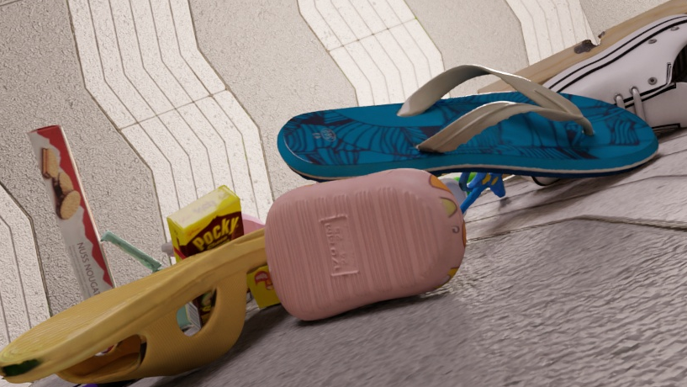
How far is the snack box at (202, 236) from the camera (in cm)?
70.4
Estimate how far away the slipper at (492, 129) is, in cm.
58.1
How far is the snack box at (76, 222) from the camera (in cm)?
93.3
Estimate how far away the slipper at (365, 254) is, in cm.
52.7
